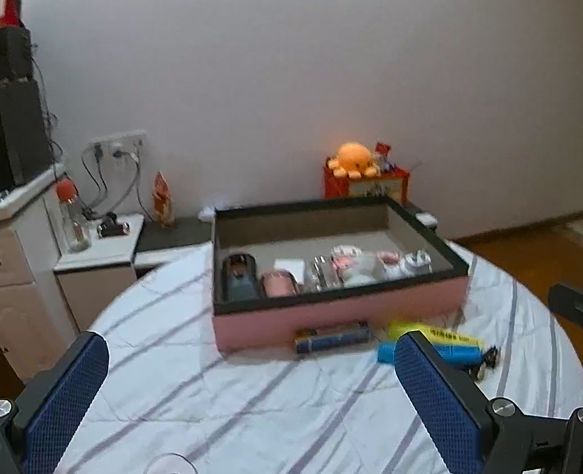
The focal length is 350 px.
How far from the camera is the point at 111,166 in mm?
1247

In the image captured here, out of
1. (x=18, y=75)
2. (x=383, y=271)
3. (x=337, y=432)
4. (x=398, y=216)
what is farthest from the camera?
(x=18, y=75)

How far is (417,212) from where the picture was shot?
1.40m

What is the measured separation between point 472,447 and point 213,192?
1.44 meters

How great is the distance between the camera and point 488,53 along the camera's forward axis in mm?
1484

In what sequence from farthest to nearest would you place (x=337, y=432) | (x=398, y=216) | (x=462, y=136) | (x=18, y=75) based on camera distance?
(x=462, y=136) → (x=18, y=75) → (x=398, y=216) → (x=337, y=432)

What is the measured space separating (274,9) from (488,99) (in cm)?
124.9

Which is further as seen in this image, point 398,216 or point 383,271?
point 398,216

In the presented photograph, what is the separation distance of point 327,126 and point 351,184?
0.987 ft

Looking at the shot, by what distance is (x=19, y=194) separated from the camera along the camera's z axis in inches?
31.73

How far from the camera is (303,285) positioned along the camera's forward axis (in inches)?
15.07

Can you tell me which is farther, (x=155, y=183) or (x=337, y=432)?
(x=155, y=183)

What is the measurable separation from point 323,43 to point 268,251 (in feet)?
3.75

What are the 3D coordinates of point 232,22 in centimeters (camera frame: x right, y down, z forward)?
(-20.5, -83.8, 115.2)

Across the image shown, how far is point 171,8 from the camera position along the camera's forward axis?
3.486ft

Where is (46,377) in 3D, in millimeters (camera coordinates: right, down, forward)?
(-64, 38, 69)

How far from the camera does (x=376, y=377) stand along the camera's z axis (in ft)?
0.95

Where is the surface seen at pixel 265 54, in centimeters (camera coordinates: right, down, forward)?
(-8.5, -72.6, 124.3)

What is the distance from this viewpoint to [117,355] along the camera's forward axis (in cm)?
30.7

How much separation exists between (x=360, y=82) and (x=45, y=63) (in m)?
1.34

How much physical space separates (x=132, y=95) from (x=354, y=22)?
976 mm

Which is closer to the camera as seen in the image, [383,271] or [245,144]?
[383,271]

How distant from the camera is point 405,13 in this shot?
1.30 meters
